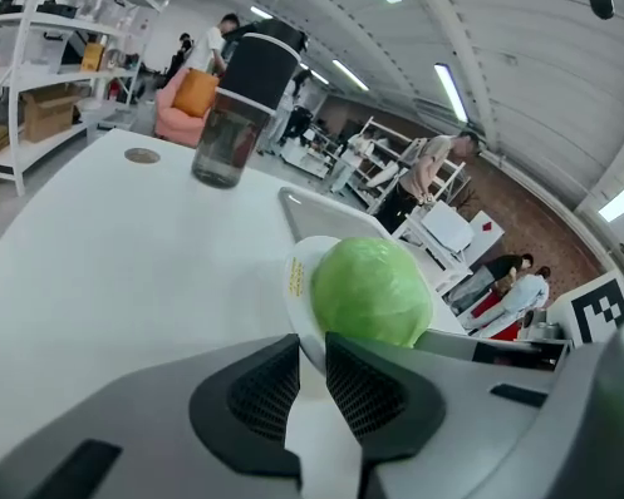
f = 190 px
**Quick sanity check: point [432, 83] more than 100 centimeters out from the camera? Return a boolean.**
True

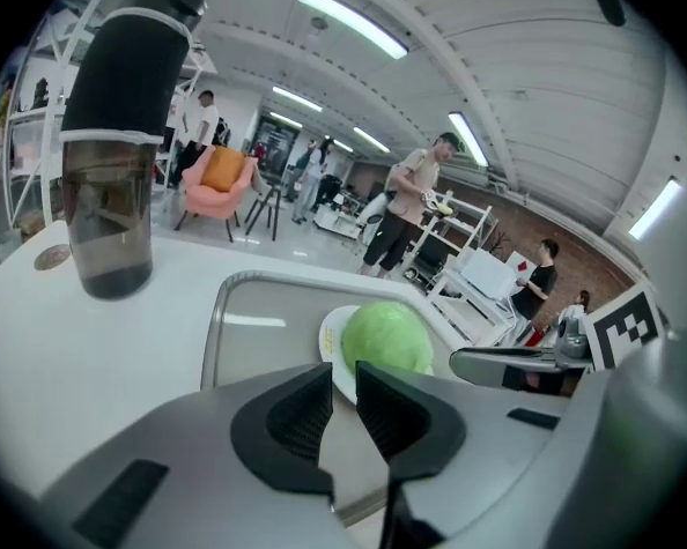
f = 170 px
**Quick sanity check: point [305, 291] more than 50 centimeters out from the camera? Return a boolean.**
False

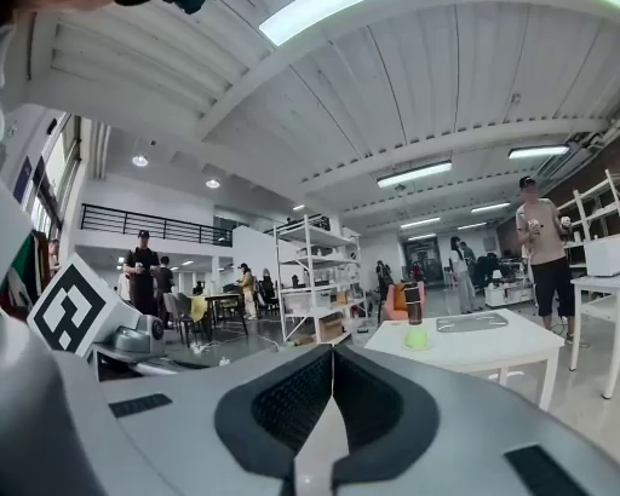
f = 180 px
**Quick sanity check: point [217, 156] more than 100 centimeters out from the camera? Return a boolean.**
True

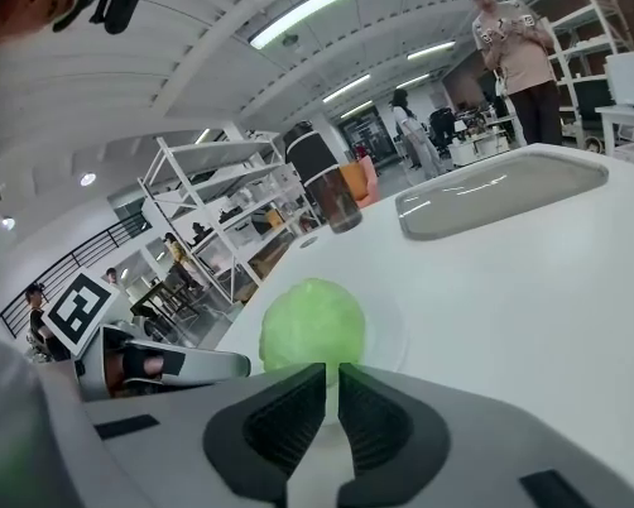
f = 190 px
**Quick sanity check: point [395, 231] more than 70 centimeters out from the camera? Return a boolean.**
False

